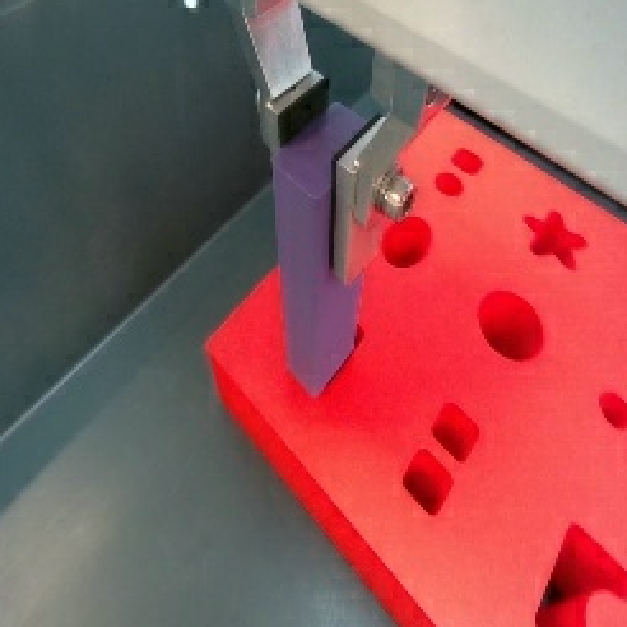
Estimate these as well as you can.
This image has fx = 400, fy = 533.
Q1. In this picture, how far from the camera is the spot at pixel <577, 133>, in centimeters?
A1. 6.3 centimeters from the camera.

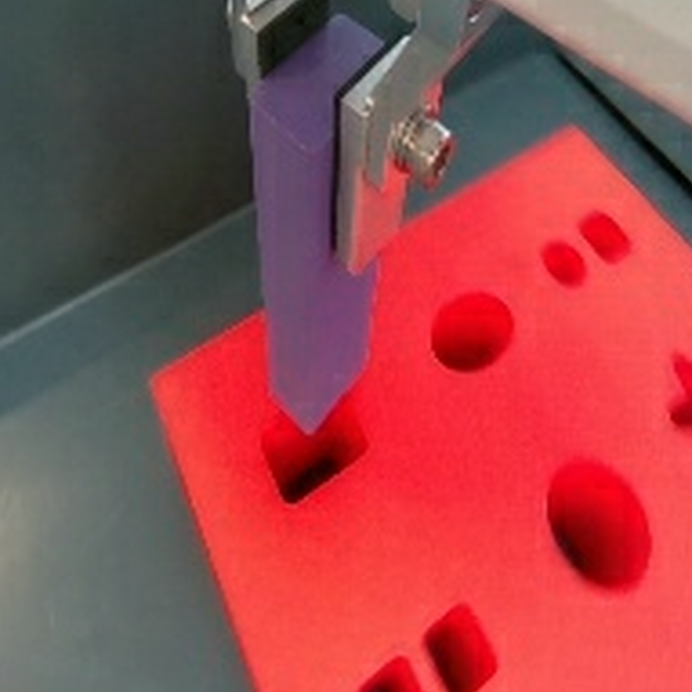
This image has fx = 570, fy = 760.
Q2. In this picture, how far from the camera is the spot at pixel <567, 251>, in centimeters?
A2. 26.0 centimeters from the camera.

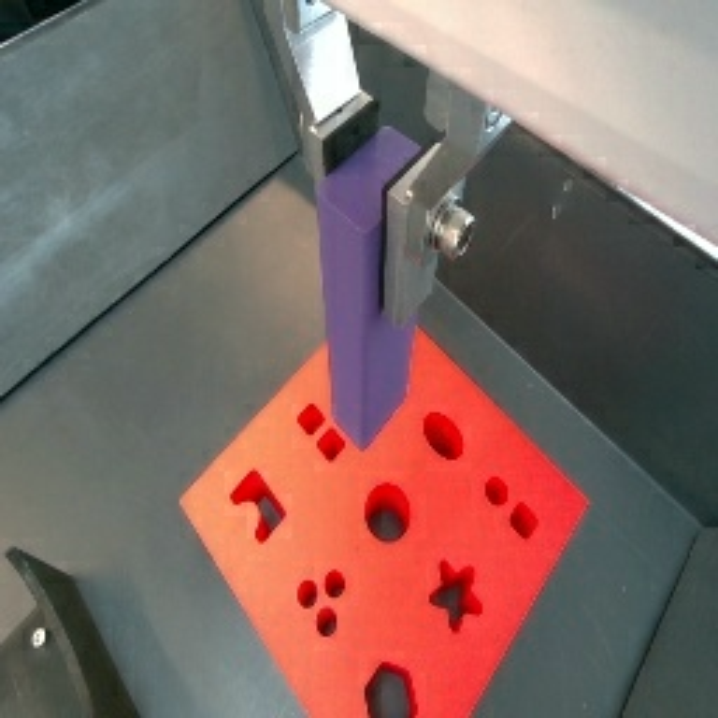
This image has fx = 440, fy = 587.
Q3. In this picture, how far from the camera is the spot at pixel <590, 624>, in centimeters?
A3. 34.9 centimeters from the camera.

